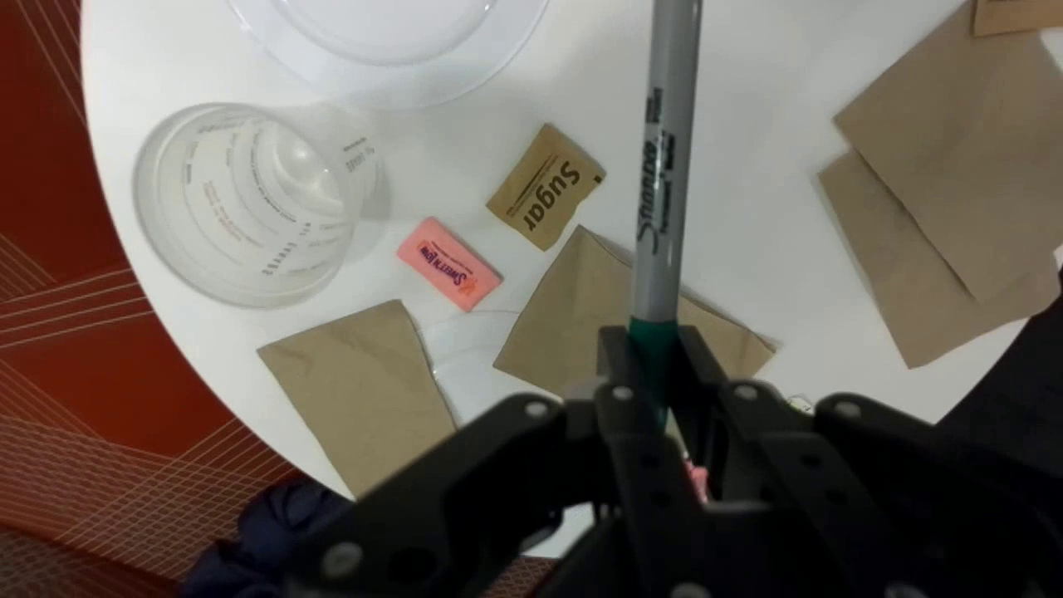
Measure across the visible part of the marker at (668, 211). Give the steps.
Real span ~ 1.2 cm
Endpoints: (637, 209), (685, 213)
Apparent span = sqrt((685 - 637)**2 + (213 - 209)**2) = 48 px
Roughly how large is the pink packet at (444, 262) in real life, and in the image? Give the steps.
Real span ~ 6.1 cm
Endpoints: (412, 233), (483, 296)
Apparent span = sqrt((483 - 412)**2 + (296 - 233)**2) = 95 px
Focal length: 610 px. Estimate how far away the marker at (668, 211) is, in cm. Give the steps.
Depth = focal length * real span / apparent span = 610 * 1.2 / 48 = 15.2 cm
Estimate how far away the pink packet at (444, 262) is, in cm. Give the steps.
Depth = focal length * real span / apparent span = 610 * 6.1 / 95 = 39.2 cm
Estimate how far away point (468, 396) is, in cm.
43.4
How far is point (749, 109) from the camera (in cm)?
35.4
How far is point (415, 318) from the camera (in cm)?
40.9
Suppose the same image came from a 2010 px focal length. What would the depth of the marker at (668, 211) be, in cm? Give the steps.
Depth = focal length * real span / apparent span = 2010 * 1.2 / 48 = 50.2 cm
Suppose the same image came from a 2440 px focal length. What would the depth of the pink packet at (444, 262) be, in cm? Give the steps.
Depth = focal length * real span / apparent span = 2440 * 6.1 / 95 = 156.7 cm
